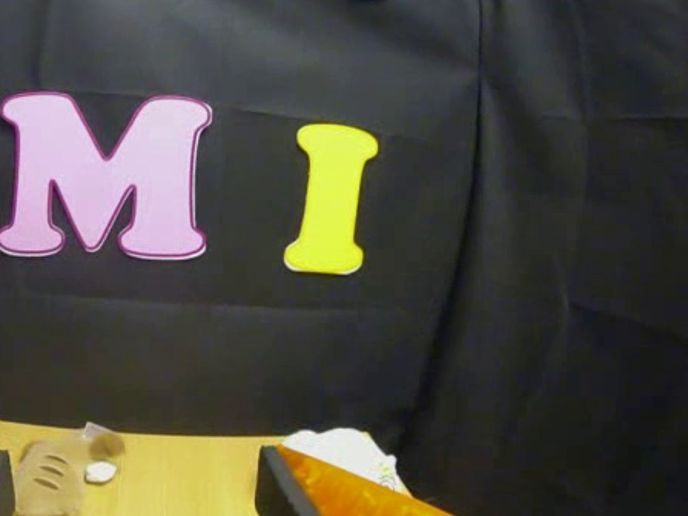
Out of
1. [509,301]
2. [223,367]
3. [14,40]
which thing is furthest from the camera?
[509,301]

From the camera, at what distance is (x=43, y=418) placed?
759 millimetres

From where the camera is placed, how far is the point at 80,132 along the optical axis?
2.366 ft

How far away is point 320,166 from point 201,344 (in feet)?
1.433

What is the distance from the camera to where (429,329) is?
3.690 ft

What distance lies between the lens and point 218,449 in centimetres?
73.1

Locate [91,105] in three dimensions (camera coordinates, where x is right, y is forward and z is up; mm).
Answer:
(-400, 724, 299)

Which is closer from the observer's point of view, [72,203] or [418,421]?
[72,203]

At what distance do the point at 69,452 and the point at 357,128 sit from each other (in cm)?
81.6

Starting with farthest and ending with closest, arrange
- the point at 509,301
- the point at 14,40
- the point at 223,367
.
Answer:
1. the point at 509,301
2. the point at 223,367
3. the point at 14,40

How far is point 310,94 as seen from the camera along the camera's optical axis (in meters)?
0.916

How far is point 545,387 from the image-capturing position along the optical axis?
3.002 ft

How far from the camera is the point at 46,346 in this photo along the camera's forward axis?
2.446ft

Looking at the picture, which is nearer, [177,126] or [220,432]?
[177,126]

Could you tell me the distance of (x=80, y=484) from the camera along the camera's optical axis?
0.499m

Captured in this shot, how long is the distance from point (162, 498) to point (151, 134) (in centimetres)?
65.7

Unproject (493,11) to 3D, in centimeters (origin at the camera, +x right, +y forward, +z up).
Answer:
(43.1, 106.0, 64.9)

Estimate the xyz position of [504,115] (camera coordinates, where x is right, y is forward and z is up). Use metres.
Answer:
(0.387, 1.063, 0.345)

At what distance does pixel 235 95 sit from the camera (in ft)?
2.774

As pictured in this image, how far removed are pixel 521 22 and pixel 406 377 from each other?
37.30 inches

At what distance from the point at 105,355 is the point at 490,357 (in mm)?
776

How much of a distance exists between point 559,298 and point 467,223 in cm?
29.9

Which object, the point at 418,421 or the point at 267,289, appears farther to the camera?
the point at 418,421
